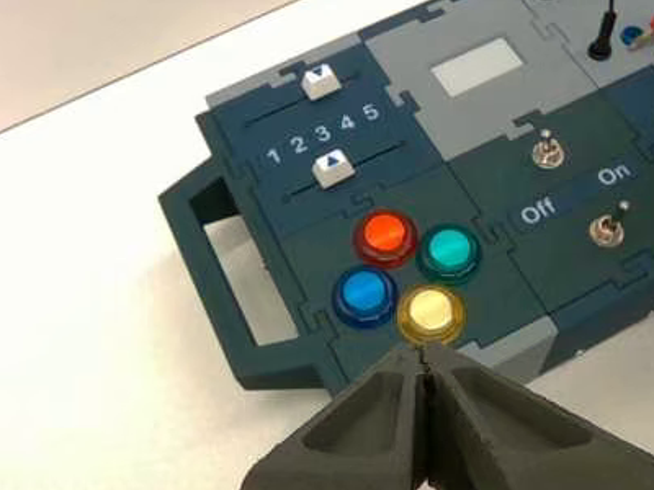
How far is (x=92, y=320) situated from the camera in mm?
462

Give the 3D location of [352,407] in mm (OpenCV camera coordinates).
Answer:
(4, 24, 104)

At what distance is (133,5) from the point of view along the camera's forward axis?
511 millimetres

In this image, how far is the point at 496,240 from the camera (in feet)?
1.164

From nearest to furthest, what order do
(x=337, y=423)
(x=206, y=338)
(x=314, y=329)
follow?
(x=337, y=423) → (x=314, y=329) → (x=206, y=338)

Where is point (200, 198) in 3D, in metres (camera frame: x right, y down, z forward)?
(-0.068, -0.025, 0.394)

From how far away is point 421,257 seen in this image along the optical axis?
351mm

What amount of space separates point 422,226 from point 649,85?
0.156 metres

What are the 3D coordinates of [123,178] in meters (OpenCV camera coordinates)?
(-0.142, -0.047, 0.510)

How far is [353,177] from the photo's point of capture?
0.382 m

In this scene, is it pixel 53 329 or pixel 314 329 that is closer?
pixel 314 329

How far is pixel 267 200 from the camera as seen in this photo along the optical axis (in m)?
0.382

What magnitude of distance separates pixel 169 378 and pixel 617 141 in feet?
0.965

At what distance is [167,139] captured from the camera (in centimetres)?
52.2

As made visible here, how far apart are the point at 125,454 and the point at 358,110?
9.50 inches

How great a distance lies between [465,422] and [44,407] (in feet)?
1.303

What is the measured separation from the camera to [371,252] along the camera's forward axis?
355 millimetres

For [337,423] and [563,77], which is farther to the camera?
[563,77]

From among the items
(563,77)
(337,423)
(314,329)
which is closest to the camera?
(337,423)

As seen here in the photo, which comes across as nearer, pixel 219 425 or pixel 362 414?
pixel 362 414

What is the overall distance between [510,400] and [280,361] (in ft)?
0.802

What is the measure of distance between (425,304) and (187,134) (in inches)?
10.31

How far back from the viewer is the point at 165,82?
0.547m
